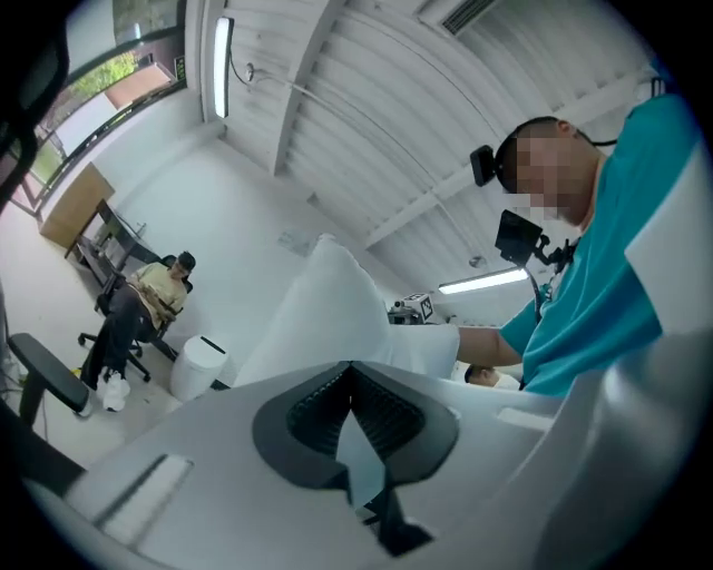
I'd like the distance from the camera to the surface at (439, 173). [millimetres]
1419 mm.
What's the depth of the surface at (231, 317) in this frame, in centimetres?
163.6 cm.
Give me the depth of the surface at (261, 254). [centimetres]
193.4 cm.
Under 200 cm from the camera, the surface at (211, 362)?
Yes.
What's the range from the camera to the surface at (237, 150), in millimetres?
1944 mm.
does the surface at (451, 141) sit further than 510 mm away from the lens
Yes.
